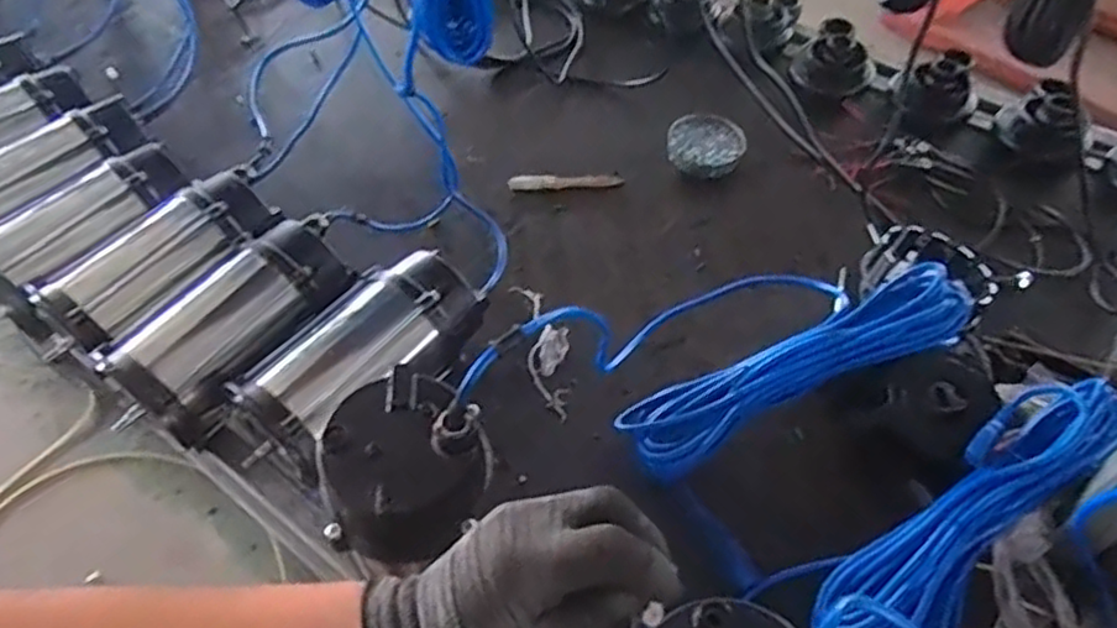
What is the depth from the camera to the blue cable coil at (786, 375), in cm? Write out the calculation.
Edge pixels: (635, 450), (963, 288)
Physical size parallel to the image plane ≈ 37.0 cm
Size in the image = √((963 − 635)² + (450 − 288)²) = 366 px
Focal length ≈ 770 px
Depth = focal length × physical size ÷ size in the image = 770 × 37.0 ÷ 366 = 77.8 cm
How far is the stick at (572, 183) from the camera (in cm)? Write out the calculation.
Edge pixels: (506, 182), (624, 182)
Physical size parallel to the image plane ≈ 16.4 cm
Size in the image = 624 − 506 = 118 px
Depth = focal length × physical size ÷ size in the image = 770 × 16.4 ÷ 118 = 107.0 cm
